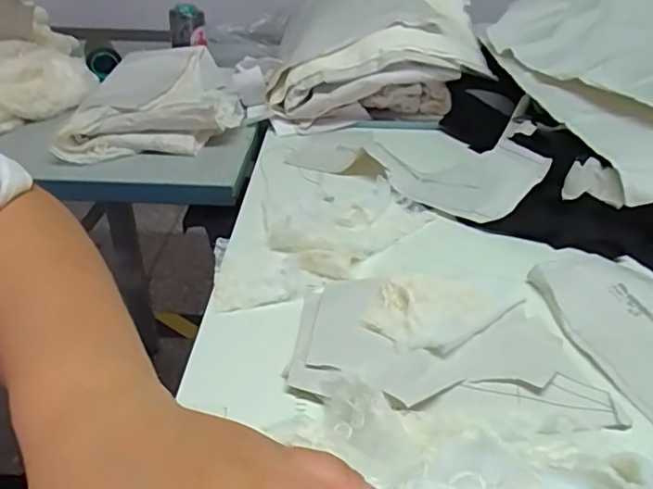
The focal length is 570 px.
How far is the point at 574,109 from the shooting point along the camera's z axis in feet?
1.95

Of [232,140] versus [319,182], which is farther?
[232,140]

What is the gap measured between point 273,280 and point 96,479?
0.30 m

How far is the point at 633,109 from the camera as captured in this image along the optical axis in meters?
0.57

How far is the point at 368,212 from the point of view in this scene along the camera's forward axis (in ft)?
1.76

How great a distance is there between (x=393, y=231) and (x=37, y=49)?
22.58 inches

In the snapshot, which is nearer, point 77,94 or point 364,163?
point 364,163

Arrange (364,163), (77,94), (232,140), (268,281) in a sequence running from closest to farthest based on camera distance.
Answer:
1. (268,281)
2. (364,163)
3. (232,140)
4. (77,94)

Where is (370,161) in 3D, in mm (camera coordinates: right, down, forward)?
(48, -90, 616)

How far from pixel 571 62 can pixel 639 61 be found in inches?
3.01

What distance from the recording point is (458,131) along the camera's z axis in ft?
2.42

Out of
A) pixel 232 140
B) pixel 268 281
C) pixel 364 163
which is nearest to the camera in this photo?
pixel 268 281

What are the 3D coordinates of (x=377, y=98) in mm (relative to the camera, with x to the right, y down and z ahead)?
(70, -199, 774)

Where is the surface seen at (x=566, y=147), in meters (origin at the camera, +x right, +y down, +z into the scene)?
(0.241, -0.097, 0.571)

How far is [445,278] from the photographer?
45.6 centimetres

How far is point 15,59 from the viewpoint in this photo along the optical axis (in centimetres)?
74.1

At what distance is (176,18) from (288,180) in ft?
1.24

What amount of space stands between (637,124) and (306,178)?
0.34m

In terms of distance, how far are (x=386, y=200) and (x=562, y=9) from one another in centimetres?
43.2

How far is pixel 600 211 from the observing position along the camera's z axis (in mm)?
522

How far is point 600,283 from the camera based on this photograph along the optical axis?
457 mm

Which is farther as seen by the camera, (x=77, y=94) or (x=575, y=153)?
(x=77, y=94)

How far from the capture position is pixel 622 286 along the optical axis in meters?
0.45
